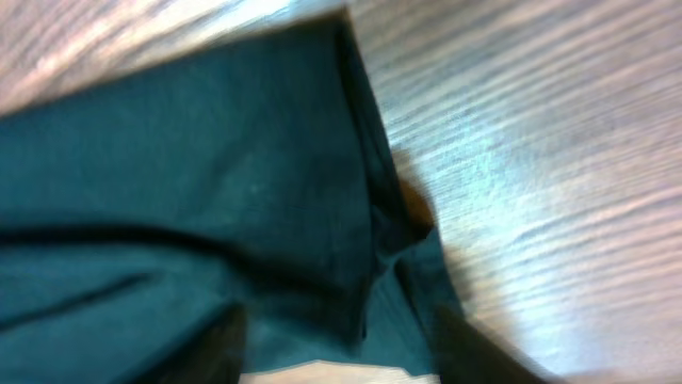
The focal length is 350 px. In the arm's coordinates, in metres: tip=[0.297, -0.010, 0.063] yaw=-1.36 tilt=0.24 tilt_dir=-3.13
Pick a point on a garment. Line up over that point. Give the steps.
Garment: pixel (203, 204)
Spot straight below the gripper: (347, 172)
Error right in the picture: about -0.066 m
Error up in the picture: about -0.019 m
Picture right, in the arm's axes = (cos(yaw), sin(yaw)) = (cos(-1.36), sin(-1.36)) = (0.209, -0.978)
Picture up, in the arm's axes = (-sin(yaw), cos(yaw)) = (0.978, 0.209)
Move = error right * picture right + error up * picture up = -0.066 * (0.209, -0.978) + (-0.019) * (0.978, 0.209) = (-0.032, 0.061) m
Target = tip + move = (0.297, -0.010) + (-0.032, 0.061) = (0.265, 0.051) m
Length of the move = sqrt((-0.032)^2 + 0.061^2) = 0.069 m
Lined up before the move (within 0.02 m)? 0.069 >= 0.02, so no
